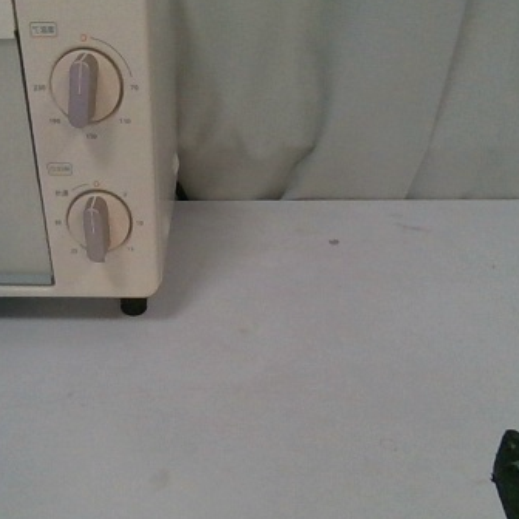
**Question:** Please report the distance between the lens and the knob seen at (x=85, y=90). Round it.
**Answer:** 0.30 meters

**Question:** Roughly how far is the grey curtain seen at (x=428, y=54) from the knob seen at (x=85, y=90) in the actual scene? Round it.
**Answer:** 0.33 meters

**Question:** To pick up the knob seen at (x=85, y=90), how wide is it across? Round it.
**Answer:** 0.04 meters

